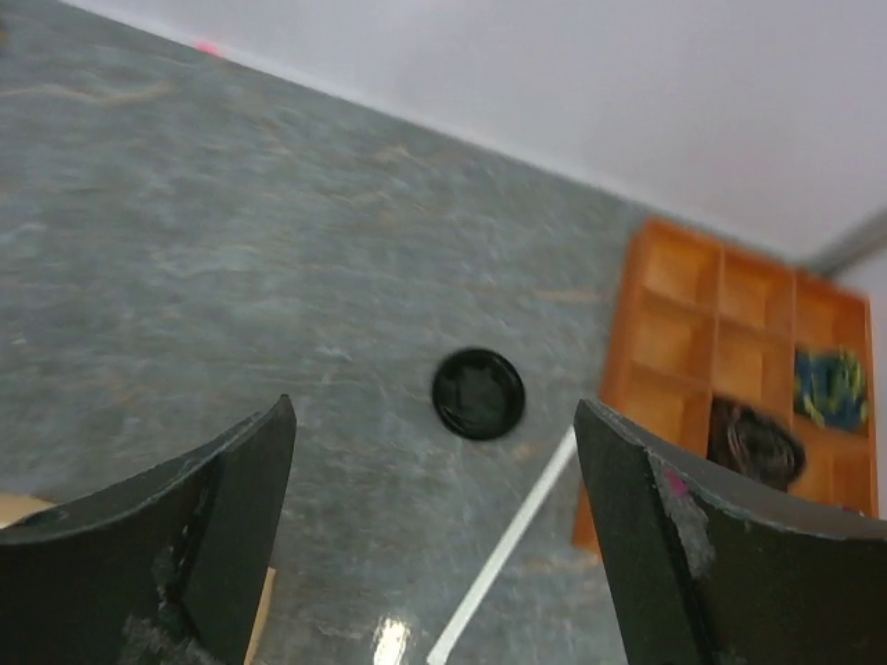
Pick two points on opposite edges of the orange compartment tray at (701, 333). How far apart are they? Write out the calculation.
Real size ≈ 26.5 cm
Edges: (616, 314), (874, 410)
Apparent size = √((874 - 616)² + (410 - 314)²) = 275 px
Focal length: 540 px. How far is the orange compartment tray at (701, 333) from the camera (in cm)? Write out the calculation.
Depth = focal length × real size / apparent size = 540 × 26.5 / 275 = 52.0 cm
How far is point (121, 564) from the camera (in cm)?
6.6
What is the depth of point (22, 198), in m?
0.530
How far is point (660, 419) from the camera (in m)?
0.542
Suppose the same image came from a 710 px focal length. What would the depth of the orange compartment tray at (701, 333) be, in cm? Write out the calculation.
Depth = focal length × real size / apparent size = 710 × 26.5 / 275 = 68.4 cm
